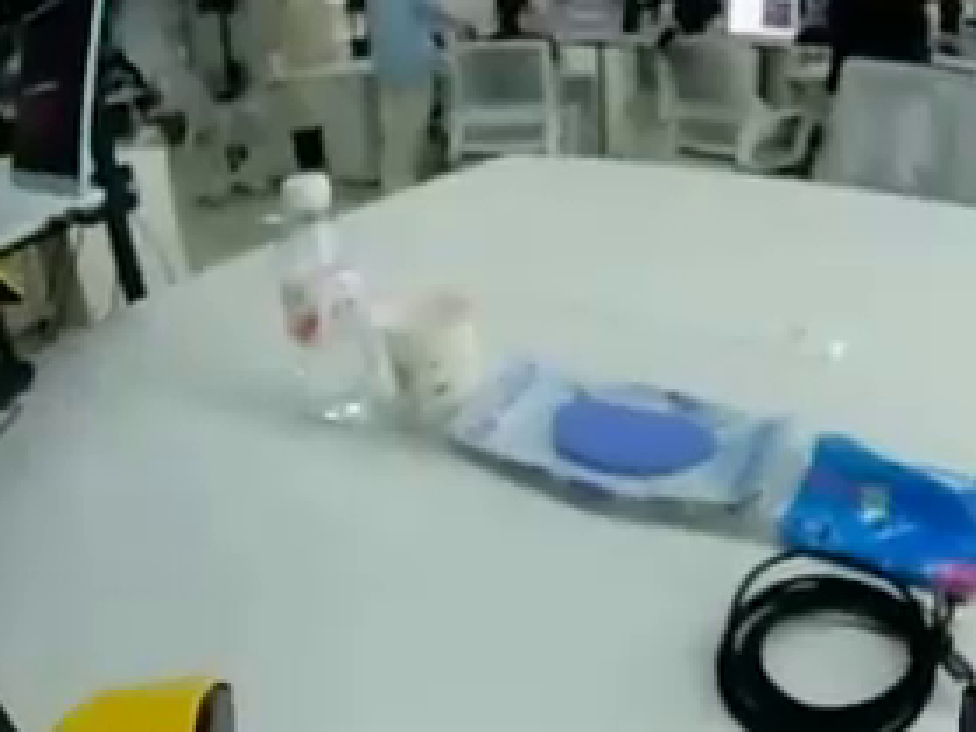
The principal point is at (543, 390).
Give the position of the cup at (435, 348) in the camera frame (x forward, y left, z up), in centimeters.
Answer:
(48.1, 9.5, 0.5)
In centimeters, what is the displacement from the camera's optical center to the bottle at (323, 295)? Use the axes x forward, y left, z up.
Answer:
(48.6, 17.6, 4.1)
